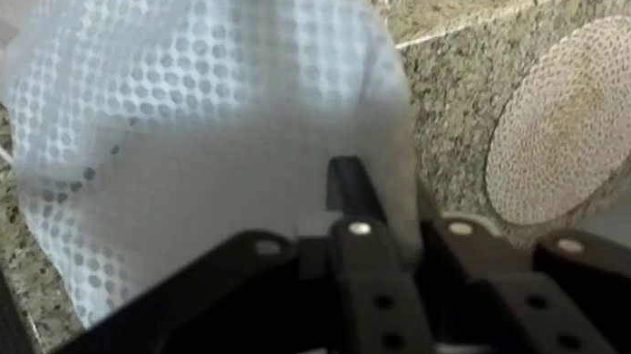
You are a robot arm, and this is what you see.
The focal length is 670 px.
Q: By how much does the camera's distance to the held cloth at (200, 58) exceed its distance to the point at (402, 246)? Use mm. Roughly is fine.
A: My estimate is 35 mm.
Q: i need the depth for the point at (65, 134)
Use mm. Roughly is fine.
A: Somewhere near 186 mm.
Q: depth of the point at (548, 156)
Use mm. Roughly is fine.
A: It's about 1134 mm away.
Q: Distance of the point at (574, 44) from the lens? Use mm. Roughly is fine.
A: Around 1032 mm.
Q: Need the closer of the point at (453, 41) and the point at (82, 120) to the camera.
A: It looks like the point at (82, 120) is nearer.
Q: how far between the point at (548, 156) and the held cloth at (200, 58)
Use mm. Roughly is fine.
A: I get 1041 mm.
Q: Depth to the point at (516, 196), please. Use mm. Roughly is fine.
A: About 1145 mm from the camera.
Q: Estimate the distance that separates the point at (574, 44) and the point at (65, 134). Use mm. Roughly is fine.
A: 982 mm or so.
